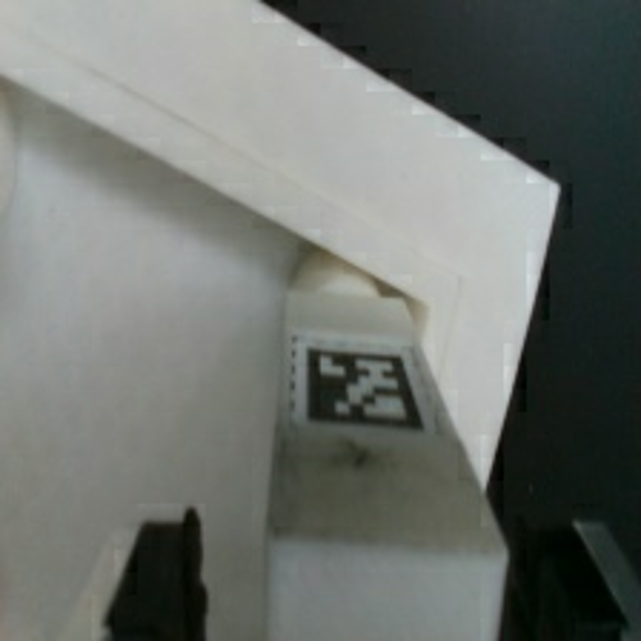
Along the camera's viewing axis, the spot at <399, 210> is 116 mm out.
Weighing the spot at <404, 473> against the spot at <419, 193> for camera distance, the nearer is the spot at <404, 473>.
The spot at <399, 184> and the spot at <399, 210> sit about 4 mm from each other.
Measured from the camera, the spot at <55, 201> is 135 mm away.
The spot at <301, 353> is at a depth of 94 mm.
